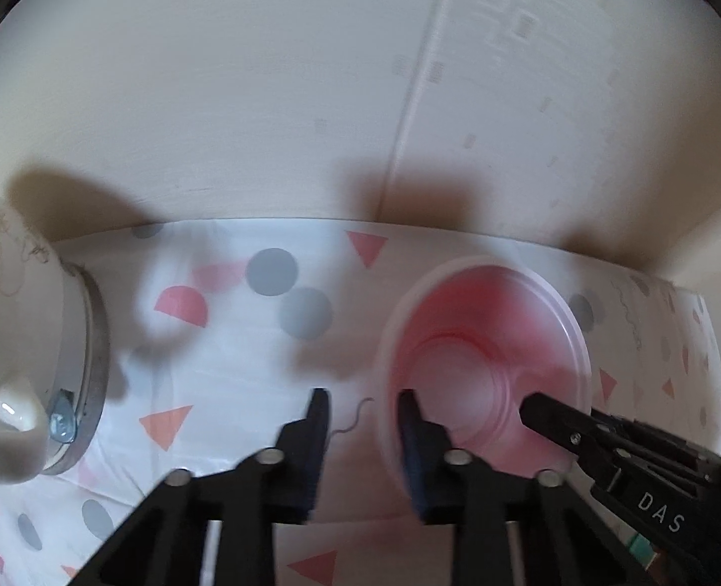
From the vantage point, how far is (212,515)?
0.189 ft

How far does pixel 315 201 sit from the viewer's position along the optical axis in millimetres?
191

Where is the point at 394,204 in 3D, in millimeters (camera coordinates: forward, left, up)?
(200, -22, 59)

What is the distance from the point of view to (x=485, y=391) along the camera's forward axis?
15.7 cm

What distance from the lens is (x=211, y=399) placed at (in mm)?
144

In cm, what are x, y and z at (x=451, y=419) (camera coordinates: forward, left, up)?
(15.2, -5.0, -6.8)

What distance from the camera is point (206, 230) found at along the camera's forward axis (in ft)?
0.609

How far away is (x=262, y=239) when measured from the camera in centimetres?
19.0

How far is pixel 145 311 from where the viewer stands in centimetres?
15.7

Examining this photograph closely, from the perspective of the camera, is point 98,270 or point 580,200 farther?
point 580,200

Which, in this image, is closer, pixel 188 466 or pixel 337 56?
pixel 337 56

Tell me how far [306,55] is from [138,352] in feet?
0.595

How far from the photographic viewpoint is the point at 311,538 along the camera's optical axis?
0.121 m

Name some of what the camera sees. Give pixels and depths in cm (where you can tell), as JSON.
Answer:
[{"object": "white kettle", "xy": [7, 318]}, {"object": "desk", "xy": [263, 368], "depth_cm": 15.7}]

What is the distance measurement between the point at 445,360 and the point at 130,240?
229mm

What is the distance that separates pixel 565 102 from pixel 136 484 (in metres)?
0.324

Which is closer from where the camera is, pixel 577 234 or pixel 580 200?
pixel 580 200

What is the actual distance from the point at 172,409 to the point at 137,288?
8.3 centimetres
